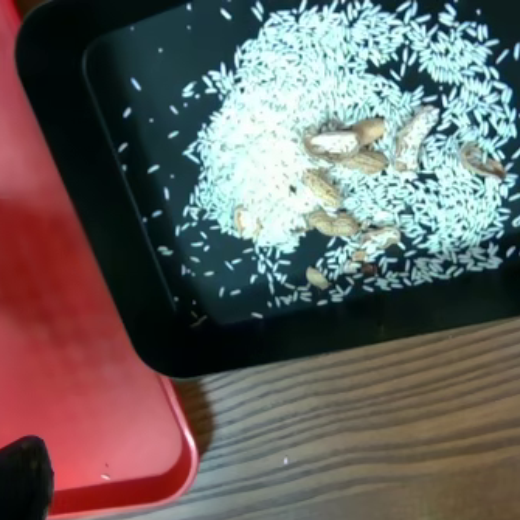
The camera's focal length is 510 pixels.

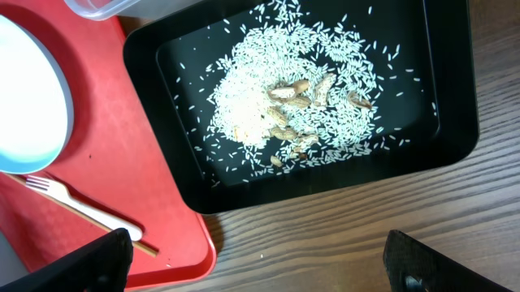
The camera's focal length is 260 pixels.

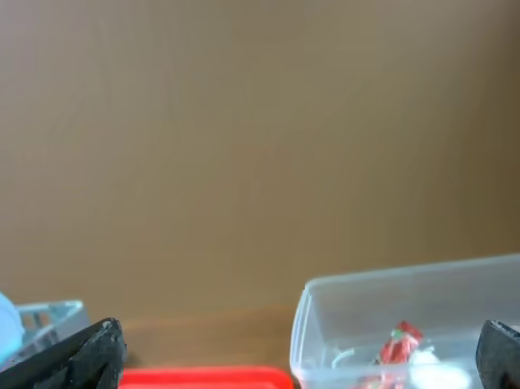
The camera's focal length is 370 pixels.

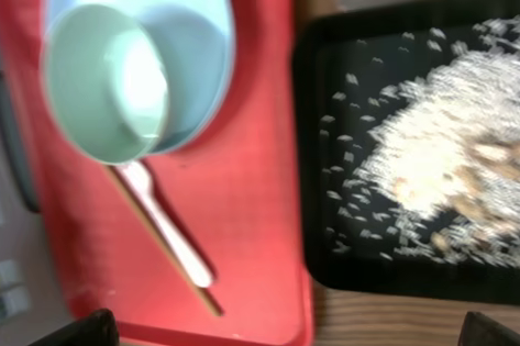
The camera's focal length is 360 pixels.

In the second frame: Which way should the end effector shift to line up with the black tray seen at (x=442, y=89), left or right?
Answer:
Easy: right.
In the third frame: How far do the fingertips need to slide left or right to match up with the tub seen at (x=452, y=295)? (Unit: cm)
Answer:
It comes to 18.1 cm to the right.
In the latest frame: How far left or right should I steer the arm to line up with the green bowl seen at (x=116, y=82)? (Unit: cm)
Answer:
Something like 15.5 cm to the left.
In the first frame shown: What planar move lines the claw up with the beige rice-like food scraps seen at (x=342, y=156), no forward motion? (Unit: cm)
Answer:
Just 2.3 cm to the right and 2.4 cm up.
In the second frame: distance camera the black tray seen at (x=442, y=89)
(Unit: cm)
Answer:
That's 23.0 cm.
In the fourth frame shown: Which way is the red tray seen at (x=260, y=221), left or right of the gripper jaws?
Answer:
Easy: left.
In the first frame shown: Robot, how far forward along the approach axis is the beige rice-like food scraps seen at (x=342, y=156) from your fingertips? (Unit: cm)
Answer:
17.5 cm in the pointing direction.
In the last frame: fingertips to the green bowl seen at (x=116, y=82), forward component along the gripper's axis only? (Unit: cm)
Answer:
The green bowl seen at (x=116, y=82) is 25.9 cm ahead.
